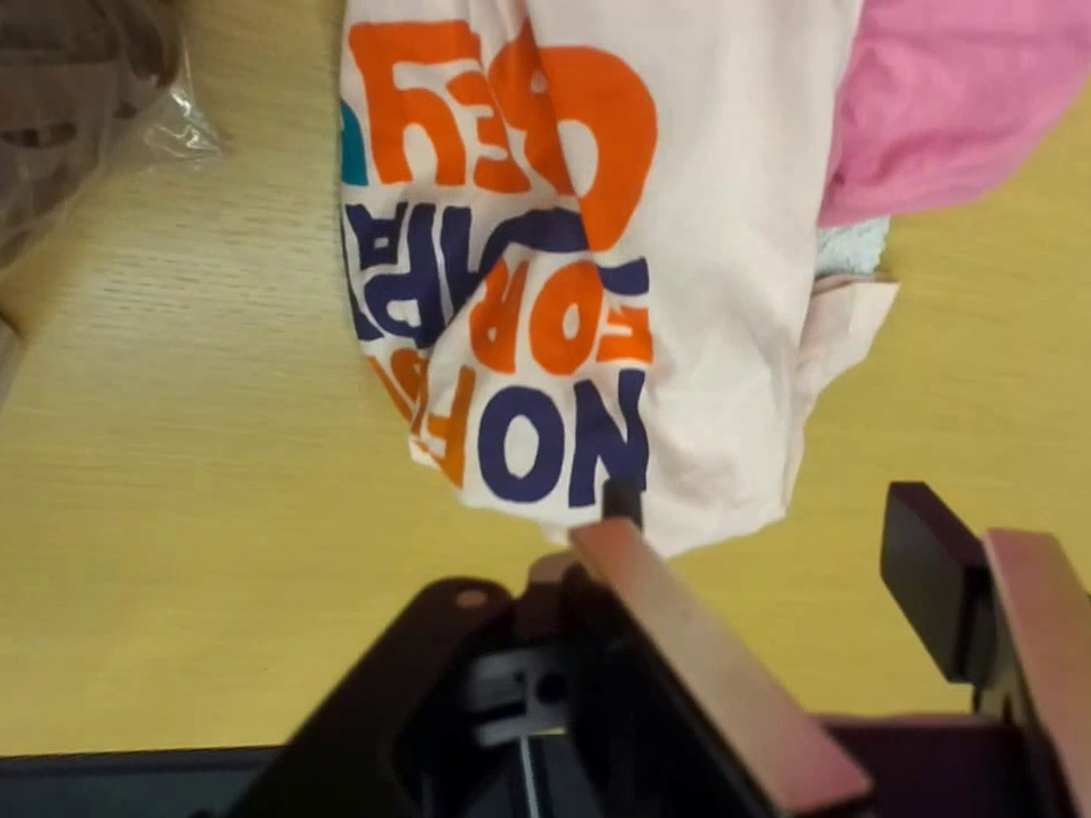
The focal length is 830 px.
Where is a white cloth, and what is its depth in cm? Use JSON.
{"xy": [605, 336], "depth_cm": 25.1}
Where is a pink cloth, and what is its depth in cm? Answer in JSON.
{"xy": [968, 69], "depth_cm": 24.1}
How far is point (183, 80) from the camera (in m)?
0.242
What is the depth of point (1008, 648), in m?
0.107
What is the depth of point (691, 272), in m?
0.241
